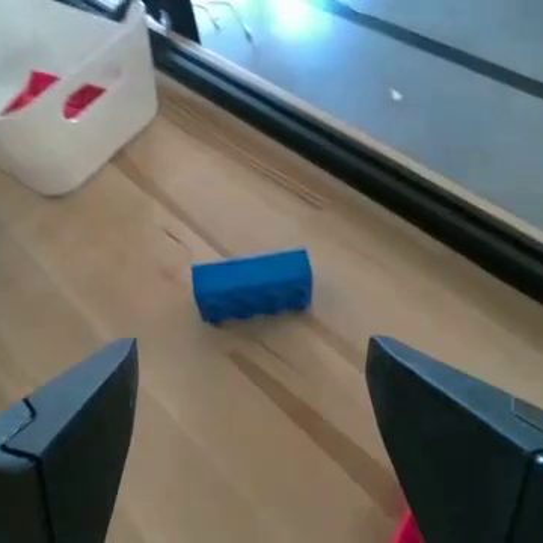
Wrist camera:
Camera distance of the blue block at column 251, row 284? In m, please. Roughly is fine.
Around 0.26 m
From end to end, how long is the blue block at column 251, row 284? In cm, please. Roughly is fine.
Around 6 cm
